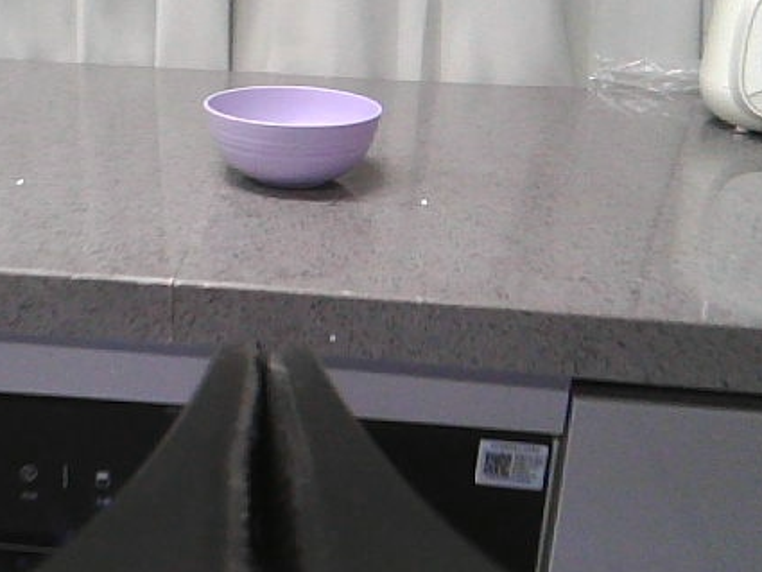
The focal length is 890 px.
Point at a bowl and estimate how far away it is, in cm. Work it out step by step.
Position in the image: (285, 135)
Edge pixels: (214, 137), (373, 137)
Span in the image = 373 - 214 = 159 px
Physical span ≈ 11.4 cm
Depth = focal length · physical span / span in the image = 890 · 11.4 / 159 = 63.8 cm
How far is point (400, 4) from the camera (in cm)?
107.0
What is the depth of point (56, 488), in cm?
54.8
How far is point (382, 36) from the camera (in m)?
1.08
